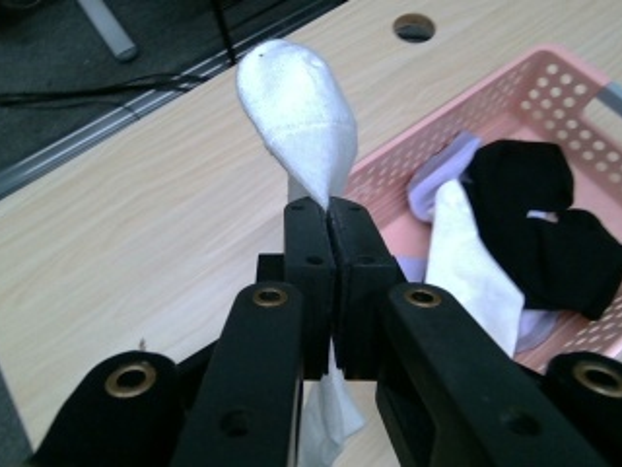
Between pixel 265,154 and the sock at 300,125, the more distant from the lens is pixel 265,154.
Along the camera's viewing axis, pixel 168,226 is 40.6 cm out.
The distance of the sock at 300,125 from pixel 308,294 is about 5.3 cm.
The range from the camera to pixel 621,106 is 36.0 cm.
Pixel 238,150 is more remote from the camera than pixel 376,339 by 35.4 cm.
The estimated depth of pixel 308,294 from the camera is 8.4 cm.
